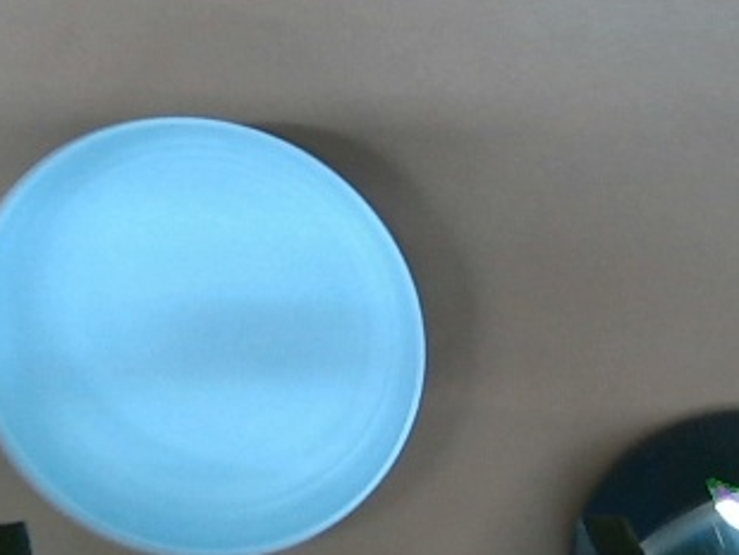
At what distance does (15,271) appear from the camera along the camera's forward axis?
1.341ft

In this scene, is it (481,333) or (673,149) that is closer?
(673,149)

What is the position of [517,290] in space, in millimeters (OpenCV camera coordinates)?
(64, 5, 401)

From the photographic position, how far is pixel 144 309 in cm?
41.9

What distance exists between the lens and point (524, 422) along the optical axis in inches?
16.34

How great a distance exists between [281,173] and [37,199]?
106 mm

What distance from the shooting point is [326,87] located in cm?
39.0

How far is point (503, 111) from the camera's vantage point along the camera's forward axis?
0.383 m

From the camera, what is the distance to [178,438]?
0.429 meters

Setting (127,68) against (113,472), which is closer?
(127,68)

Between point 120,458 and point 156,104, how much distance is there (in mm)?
162

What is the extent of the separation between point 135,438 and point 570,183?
0.226 metres

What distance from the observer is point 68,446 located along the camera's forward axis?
0.426m

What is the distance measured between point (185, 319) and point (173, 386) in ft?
0.105

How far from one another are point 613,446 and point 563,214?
0.346 feet

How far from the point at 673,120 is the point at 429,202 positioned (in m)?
0.106

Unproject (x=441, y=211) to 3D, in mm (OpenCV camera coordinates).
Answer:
(31, -29, 397)

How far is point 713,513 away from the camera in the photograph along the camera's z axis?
329mm

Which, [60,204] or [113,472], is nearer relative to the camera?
[60,204]

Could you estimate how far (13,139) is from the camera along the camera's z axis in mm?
413

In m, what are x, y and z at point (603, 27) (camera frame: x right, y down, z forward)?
(0.096, -0.102, 0.370)
